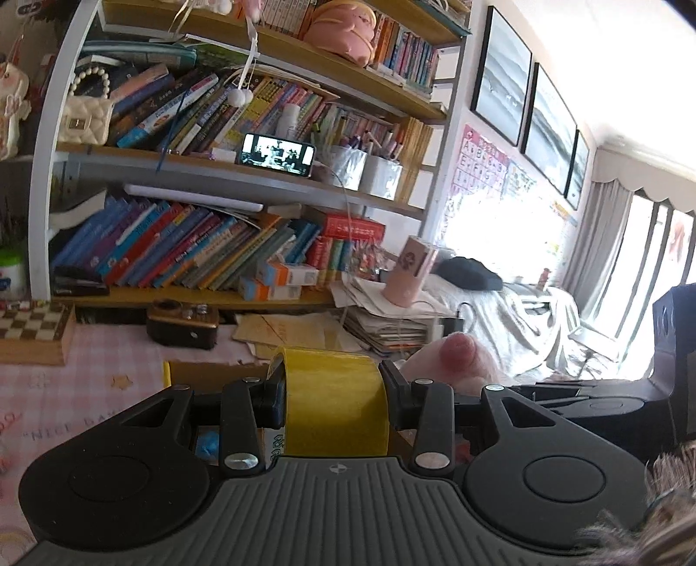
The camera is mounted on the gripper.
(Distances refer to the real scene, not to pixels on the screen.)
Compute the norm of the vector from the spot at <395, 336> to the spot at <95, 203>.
68.7 centimetres

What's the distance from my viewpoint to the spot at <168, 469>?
5.3 centimetres

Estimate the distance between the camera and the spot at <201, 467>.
5.5 centimetres

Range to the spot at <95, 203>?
47.4 centimetres

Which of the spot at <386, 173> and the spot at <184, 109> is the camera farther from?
the spot at <386, 173>

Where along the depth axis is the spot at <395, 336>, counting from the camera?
71.6 centimetres

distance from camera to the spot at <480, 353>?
18.0 centimetres

